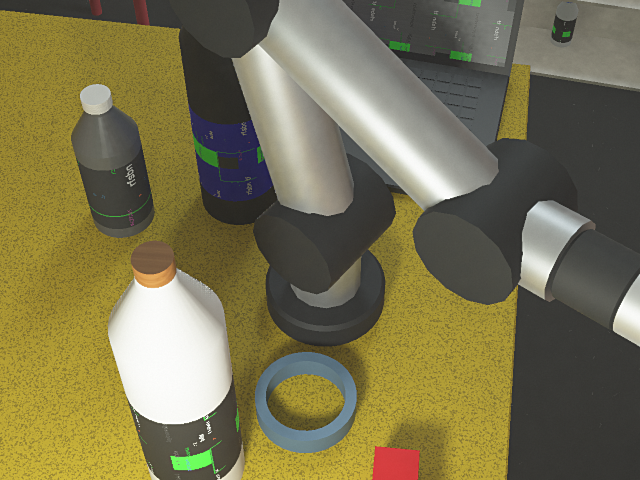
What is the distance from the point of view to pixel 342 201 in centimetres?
92.2

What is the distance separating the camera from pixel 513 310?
1056 mm

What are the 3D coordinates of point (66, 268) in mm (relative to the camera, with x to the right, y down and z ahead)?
(-272, 31, 1096)

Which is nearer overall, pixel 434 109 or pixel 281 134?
pixel 434 109

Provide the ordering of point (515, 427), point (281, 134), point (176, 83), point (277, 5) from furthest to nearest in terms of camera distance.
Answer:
point (515, 427) → point (176, 83) → point (281, 134) → point (277, 5)

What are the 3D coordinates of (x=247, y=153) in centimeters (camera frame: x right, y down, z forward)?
(-7.5, -8.9, 104.9)

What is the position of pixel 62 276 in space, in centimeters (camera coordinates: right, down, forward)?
(-27.5, 3.9, 108.9)

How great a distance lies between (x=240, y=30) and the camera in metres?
0.773

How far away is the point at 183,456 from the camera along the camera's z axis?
2.765ft

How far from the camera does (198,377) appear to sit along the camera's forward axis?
762mm

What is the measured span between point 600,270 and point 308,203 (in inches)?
10.78

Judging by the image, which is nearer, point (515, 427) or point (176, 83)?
point (176, 83)

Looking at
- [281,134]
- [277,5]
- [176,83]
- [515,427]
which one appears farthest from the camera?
[515,427]

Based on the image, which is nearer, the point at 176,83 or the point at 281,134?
the point at 281,134

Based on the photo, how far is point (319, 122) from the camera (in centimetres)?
86.5

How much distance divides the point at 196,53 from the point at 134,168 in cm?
16.3

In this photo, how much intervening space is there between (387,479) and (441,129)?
314 mm

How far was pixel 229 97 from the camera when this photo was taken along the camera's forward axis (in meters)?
0.984

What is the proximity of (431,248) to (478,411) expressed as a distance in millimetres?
235

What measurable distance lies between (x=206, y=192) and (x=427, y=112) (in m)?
0.389

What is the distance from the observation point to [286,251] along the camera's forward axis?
3.106ft

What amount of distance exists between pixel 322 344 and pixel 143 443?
23.2 cm

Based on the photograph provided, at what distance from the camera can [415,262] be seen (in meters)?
1.097
